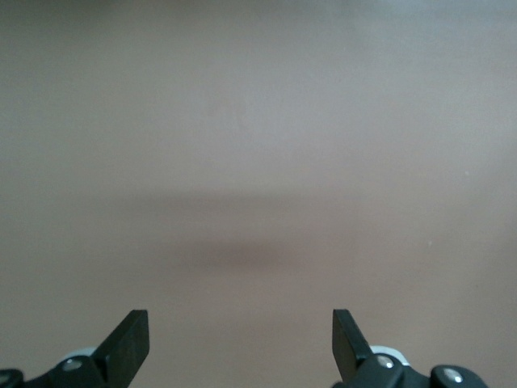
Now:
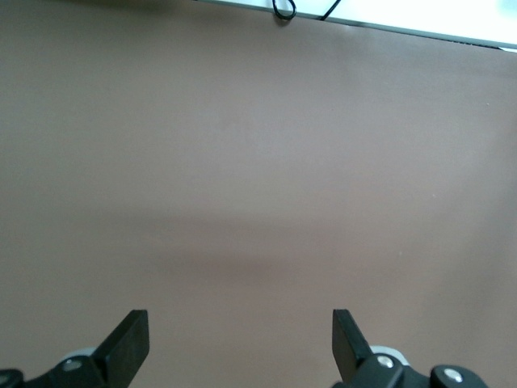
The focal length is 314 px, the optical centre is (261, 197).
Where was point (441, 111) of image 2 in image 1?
[472, 71]
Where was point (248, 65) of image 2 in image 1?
[234, 33]
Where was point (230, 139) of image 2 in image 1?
[221, 126]
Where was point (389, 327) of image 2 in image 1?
[421, 327]
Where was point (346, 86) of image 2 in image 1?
[355, 50]
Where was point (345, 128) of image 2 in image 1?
[356, 101]
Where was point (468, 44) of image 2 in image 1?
out of view
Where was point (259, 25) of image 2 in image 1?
out of view
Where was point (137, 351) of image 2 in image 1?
on the gripper
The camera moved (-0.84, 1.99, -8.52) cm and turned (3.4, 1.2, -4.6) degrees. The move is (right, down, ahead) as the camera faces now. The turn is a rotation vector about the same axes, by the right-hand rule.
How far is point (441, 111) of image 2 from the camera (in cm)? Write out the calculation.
Match in image 1: (472, 71)
Lens distortion: small
Without the rotation = (472, 71) rotated by (-3.4, -1.2, 4.6) degrees = (467, 110)
Disparity in x = 467 - 441 = 26 px
Pixels from centre = 467 - 261 = 206 px
Depth = (focal length * move right - pixels from centre * move ahead) / disparity = (314 * (-0.84) - 206 * (-8.52)) / 26 = (-263.76 - (-1755.12)) / 26 = 1491.36 / 26 = 57.4 cm
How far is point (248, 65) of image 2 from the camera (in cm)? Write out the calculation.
Match in image 1: (234, 33)
Lens distortion: small
Without the rotation = (234, 33) rotated by (-3.4, -1.2, 4.6) degrees = (240, 54)
Disparity in y = 54 - 65 = -11 px
Pixels from centre = 54 - 197 = -143 px
Depth = (focal length * move down - pixels from centre * move ahead) / disparity = (314 * 1.99 - (-143) * (-8.52)) / (-11) = (624.86 - 1218.36) / (-11) = -593.5 / (-11) = 54.0 cm
